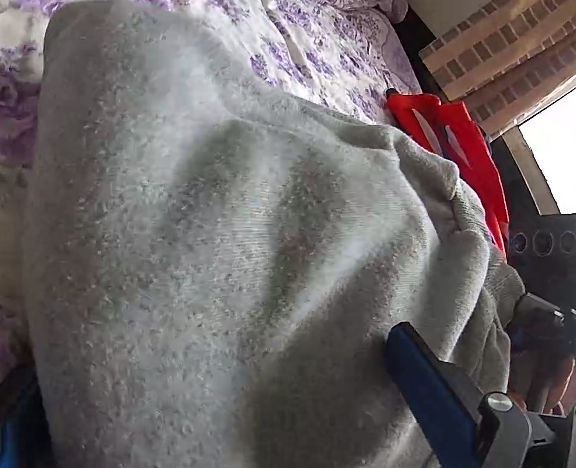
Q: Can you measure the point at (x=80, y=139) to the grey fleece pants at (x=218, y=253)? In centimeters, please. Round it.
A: Straight line: 5 cm.
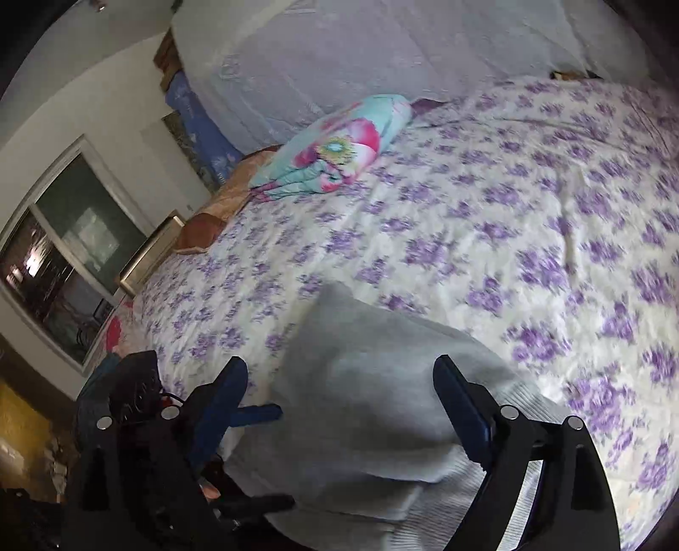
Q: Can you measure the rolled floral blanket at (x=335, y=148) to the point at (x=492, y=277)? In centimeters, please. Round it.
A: Straight line: 45 cm.
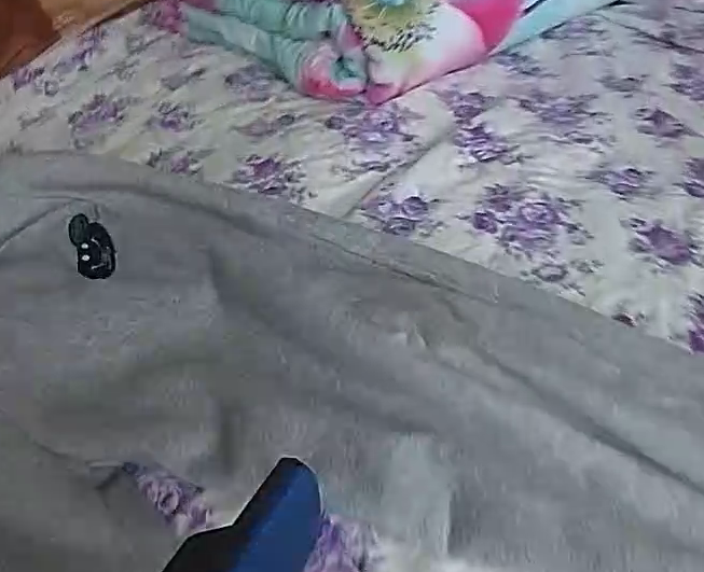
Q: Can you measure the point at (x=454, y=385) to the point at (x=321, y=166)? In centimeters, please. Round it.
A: Straight line: 21 cm.
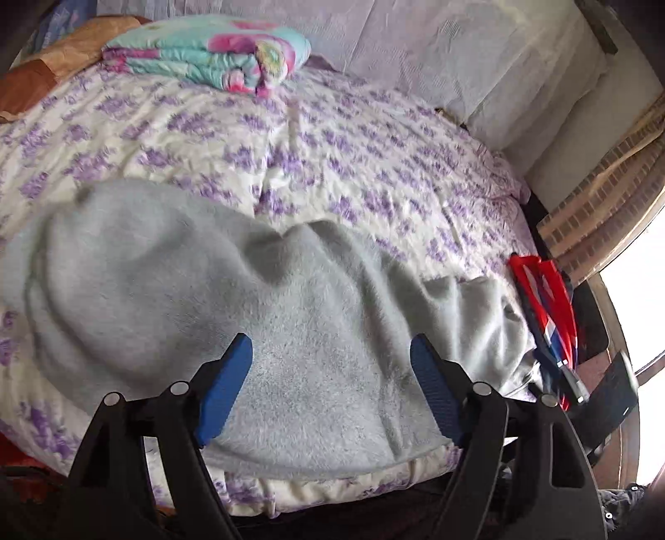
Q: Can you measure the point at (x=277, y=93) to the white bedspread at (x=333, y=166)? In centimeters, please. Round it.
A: Straight line: 25 cm.
